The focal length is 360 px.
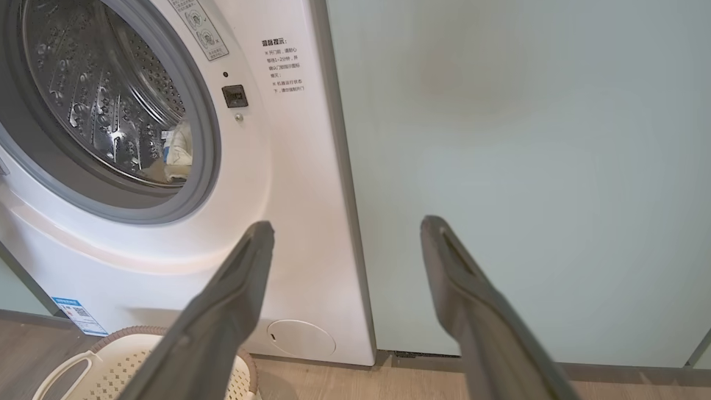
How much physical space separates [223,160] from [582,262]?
41.5cm

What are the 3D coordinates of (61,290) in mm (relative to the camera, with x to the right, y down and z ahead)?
(-528, 164, 629)

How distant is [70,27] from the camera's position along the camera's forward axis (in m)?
0.584

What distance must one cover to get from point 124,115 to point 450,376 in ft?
2.520

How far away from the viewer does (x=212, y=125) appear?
381 millimetres

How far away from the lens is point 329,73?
316 millimetres

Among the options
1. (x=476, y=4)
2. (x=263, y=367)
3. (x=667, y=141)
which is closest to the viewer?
(x=476, y=4)

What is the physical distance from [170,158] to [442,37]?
50.3cm

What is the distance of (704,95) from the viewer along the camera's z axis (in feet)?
0.910

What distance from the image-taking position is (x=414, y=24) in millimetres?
274

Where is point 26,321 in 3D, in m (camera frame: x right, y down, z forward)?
(-0.791, 0.295, 0.836)

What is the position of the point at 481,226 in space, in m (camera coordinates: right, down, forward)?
(0.134, 0.028, 0.387)

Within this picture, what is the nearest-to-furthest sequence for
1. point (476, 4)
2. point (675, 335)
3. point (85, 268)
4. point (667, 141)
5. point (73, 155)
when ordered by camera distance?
1. point (476, 4)
2. point (667, 141)
3. point (675, 335)
4. point (73, 155)
5. point (85, 268)

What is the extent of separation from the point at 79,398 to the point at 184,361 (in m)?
0.647

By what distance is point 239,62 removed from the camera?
330 millimetres

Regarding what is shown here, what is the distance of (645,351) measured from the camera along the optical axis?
47.6 centimetres

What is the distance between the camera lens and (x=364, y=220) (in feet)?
1.327

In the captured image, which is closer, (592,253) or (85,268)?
(592,253)

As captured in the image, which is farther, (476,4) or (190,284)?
(190,284)

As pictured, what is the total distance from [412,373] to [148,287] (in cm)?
44.8

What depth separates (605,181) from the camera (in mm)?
334

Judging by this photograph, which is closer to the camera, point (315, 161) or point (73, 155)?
point (315, 161)

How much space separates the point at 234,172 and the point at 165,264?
229mm
